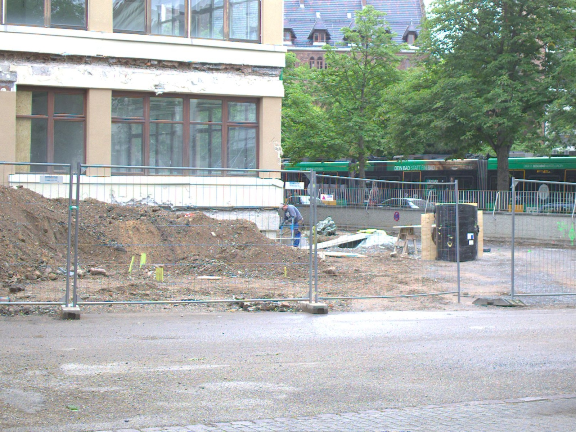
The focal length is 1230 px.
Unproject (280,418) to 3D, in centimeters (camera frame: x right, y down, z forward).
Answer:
(-5, 145, 886)

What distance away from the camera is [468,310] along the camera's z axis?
18.4m

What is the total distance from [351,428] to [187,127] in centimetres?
3000

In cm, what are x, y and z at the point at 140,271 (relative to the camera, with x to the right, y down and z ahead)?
(-279, 104, 2327)

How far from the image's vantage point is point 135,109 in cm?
4444

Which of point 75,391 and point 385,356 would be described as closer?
point 75,391

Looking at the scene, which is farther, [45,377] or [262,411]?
[45,377]

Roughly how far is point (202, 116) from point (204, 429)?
120 feet

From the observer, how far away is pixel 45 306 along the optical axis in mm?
16700

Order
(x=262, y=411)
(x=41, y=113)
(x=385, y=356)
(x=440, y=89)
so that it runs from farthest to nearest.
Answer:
(x=440, y=89) > (x=41, y=113) > (x=385, y=356) > (x=262, y=411)

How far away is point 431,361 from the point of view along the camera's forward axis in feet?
40.3

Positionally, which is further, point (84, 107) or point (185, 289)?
point (84, 107)

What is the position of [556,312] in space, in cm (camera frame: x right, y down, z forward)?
(397, 142, 1826)

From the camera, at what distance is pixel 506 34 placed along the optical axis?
50.6 meters

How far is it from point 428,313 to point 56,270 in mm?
7382

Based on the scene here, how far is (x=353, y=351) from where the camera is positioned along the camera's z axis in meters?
13.0

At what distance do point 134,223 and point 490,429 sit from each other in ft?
59.3

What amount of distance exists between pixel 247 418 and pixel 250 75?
30.5m

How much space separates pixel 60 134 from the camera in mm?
35951

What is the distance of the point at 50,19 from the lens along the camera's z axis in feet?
137

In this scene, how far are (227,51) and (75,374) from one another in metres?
28.1

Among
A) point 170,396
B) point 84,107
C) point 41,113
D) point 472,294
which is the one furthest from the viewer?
point 84,107

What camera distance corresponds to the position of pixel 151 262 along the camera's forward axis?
24.2 meters
